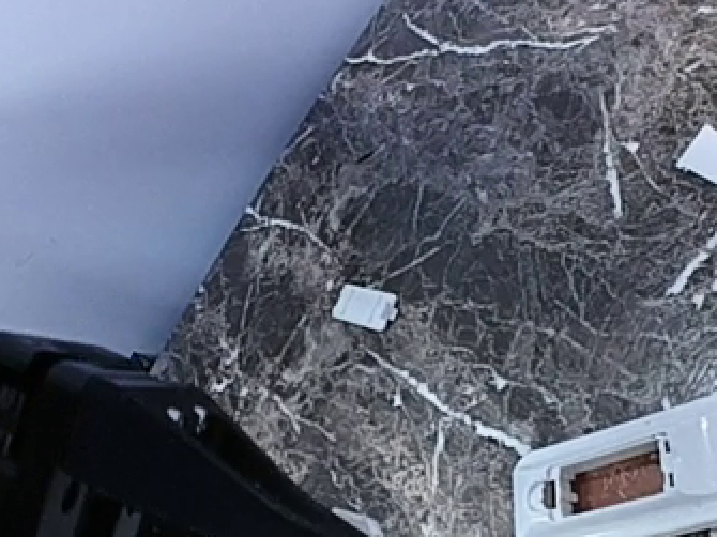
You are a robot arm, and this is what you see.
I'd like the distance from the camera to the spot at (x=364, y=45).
Around 62.5 cm.
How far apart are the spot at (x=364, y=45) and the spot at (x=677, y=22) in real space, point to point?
Estimated: 31.3 cm.
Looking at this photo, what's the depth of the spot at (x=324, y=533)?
About 13.9 cm from the camera.
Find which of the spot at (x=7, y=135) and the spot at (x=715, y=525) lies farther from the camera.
It's the spot at (x=7, y=135).
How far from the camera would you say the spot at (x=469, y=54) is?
50.0 cm from the camera.
